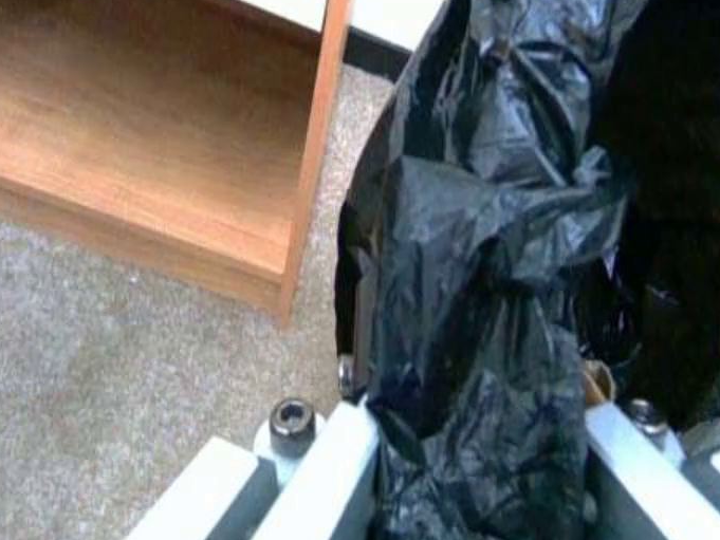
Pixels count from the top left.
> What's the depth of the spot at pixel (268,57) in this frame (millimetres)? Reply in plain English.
The estimated depth of the spot at pixel (268,57) from the camera is 674 mm.
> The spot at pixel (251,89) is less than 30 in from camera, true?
yes
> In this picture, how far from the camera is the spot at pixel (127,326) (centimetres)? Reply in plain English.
Along the camera's viewing axis, the spot at pixel (127,326) is 52.8 cm out.
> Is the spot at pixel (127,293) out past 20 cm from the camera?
yes
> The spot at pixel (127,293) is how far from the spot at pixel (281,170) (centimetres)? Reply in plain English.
From the spot at pixel (281,170) to the spot at pixel (127,293) it is 18.7 cm.
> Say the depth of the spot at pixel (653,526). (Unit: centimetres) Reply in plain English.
The spot at pixel (653,526) lies at roughly 7.0 cm from the camera.
